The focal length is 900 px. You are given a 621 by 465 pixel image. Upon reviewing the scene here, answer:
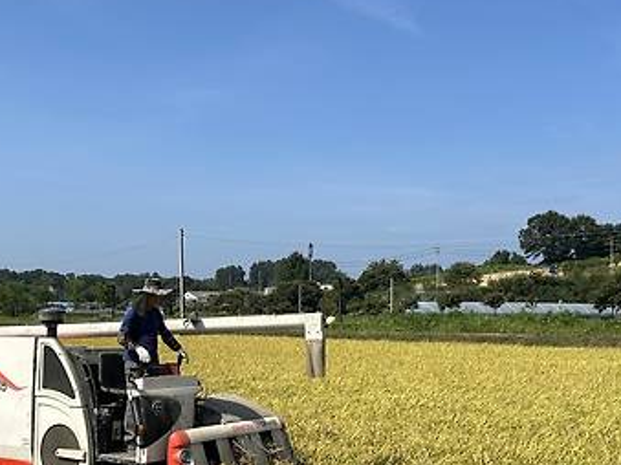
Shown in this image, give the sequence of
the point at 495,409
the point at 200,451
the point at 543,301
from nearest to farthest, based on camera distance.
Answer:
1. the point at 200,451
2. the point at 495,409
3. the point at 543,301

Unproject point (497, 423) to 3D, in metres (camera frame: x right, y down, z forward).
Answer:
(2.03, 2.10, 9.88)

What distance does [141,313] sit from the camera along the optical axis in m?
7.62

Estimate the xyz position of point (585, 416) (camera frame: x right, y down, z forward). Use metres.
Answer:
(3.46, 2.34, 11.54)

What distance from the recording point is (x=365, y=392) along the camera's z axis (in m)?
12.5

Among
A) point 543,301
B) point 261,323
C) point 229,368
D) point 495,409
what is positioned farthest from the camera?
point 543,301

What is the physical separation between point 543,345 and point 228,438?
1265 inches

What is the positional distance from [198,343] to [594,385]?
60.9ft

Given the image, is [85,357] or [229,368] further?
[229,368]

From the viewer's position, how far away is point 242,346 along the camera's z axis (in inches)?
1320

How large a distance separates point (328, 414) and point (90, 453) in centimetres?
380

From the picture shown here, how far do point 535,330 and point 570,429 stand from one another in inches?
1411

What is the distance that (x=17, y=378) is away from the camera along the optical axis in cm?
731

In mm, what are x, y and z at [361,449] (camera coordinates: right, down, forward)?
(460, 1961, 8071)

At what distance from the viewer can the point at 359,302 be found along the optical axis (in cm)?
7635

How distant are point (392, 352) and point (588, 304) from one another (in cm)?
4529

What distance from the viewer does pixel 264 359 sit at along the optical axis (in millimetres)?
25341

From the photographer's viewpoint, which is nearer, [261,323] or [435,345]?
[261,323]

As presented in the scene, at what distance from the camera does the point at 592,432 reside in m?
9.82

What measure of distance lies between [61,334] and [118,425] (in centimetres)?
126

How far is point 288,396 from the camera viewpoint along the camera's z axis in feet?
40.7

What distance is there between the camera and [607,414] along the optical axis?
11.7 meters
